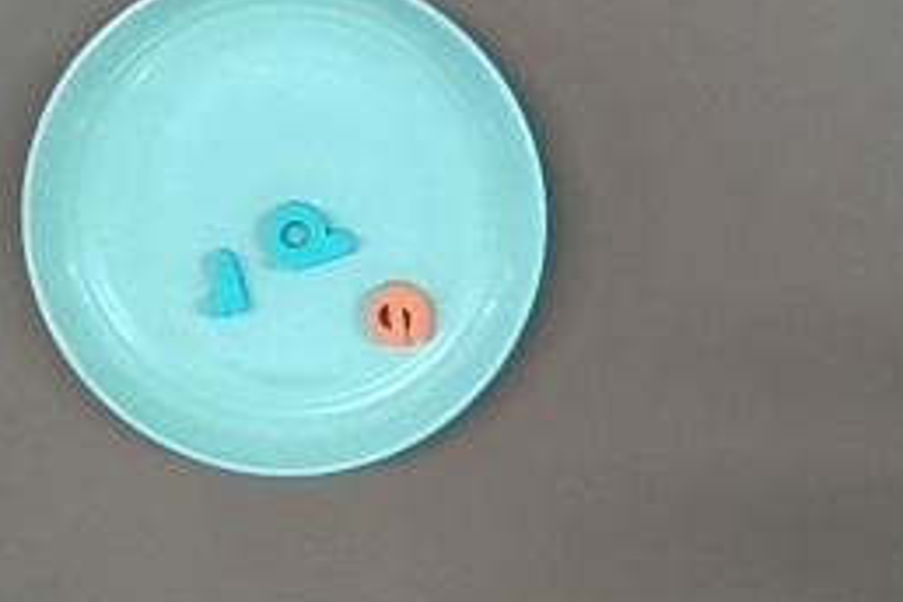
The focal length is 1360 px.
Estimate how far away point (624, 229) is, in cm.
53.9
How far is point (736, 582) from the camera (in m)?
0.562
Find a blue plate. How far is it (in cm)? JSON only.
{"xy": [260, 89], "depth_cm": 52.3}
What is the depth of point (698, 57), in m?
0.529
